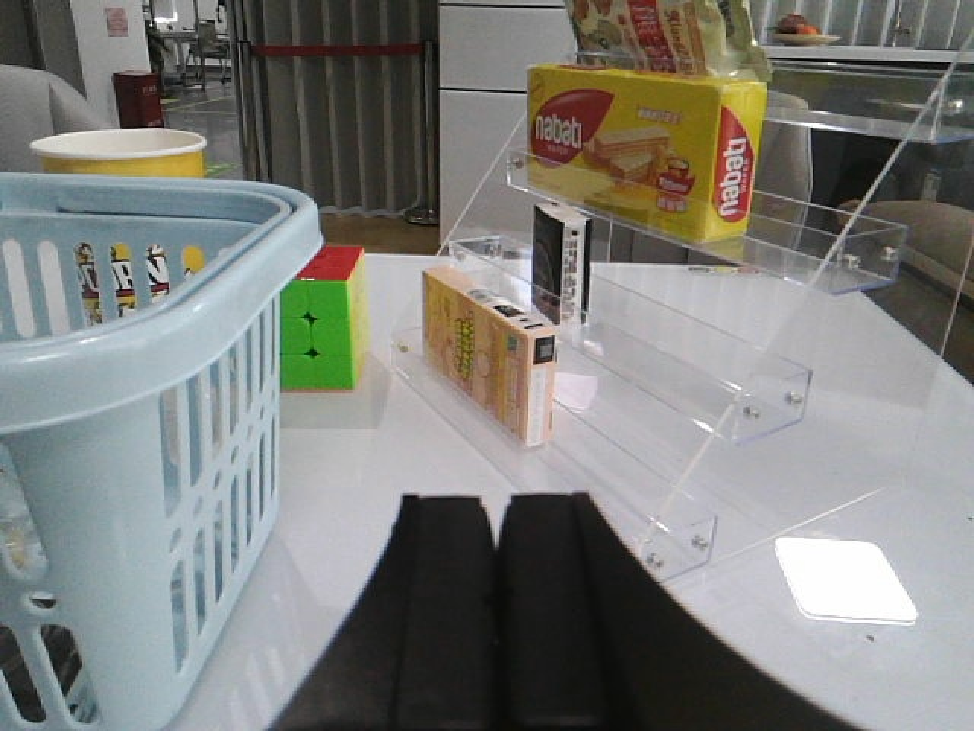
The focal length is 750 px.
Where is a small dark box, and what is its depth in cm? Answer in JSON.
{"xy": [562, 264], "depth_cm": 50.0}
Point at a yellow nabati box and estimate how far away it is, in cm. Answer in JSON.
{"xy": [647, 137], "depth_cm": 47.4}
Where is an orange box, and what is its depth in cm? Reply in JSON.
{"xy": [487, 351], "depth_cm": 51.8}
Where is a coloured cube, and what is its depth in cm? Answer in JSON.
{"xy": [323, 319], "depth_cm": 55.8}
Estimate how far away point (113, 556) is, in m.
0.246
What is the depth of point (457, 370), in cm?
56.7
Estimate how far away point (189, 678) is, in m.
0.307
